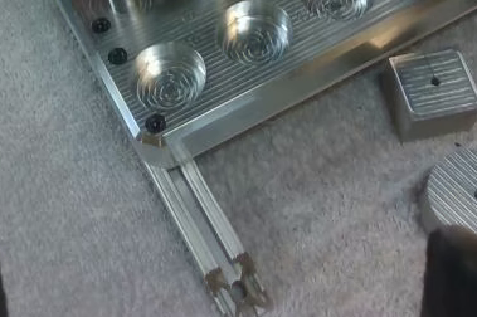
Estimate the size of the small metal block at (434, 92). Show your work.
Real size ≈ 4.6 cm
Endpoints: (387, 101), (474, 85)
Size in the image = √((474 − 387)² + (101 − 85)²) = 88 px
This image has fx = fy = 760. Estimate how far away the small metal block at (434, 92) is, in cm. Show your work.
Distance = focal length × real size ÷ size in the image = 760 × 4.6 ÷ 88 = 39.7 cm
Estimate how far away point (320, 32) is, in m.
0.401
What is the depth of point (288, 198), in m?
0.417
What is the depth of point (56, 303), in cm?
40.2
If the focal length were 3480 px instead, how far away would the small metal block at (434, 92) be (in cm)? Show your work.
Distance = focal length × real size ÷ size in the image = 3480 × 4.6 ÷ 88 = 181.9 cm
